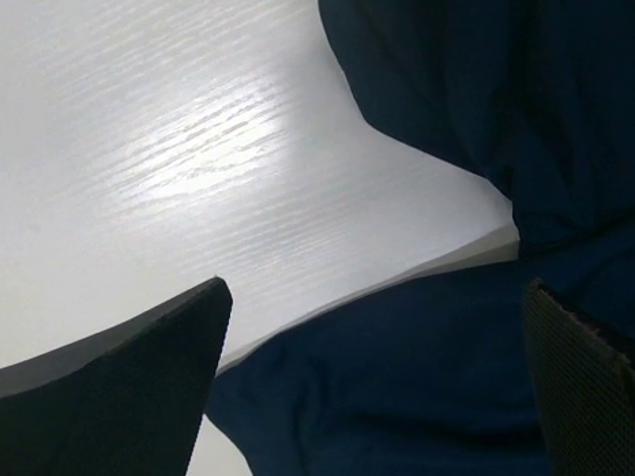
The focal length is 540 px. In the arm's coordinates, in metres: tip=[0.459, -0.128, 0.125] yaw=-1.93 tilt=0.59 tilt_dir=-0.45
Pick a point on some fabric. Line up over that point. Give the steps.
Fabric: at (612, 101)
Going straight down, the gripper lands at: (369, 197)
Offset right in the image ≈ 0.106 m
Offset up in the image ≈ 0.045 m
Image right, in the arm's axes = (cos(yaw), sin(yaw)) = (cos(-1.93), sin(-1.93)) = (-0.352, -0.936)
Image up, in the arm's axes = (-sin(yaw), cos(yaw)) = (0.936, -0.352)
Move = offset right × image right + offset up × image up = 0.106 × (-0.352, -0.936) + 0.045 × (0.936, -0.352) = (0.005, -0.115) m
New position = tip + move = (0.459, -0.128) + (0.005, -0.115) = (0.464, -0.243) m
Distance to move = √(0.005² + (-0.115)²) = 0.115 m
Already lined up (within 0.02 m)? 0.115 ≥ 0.02, so no
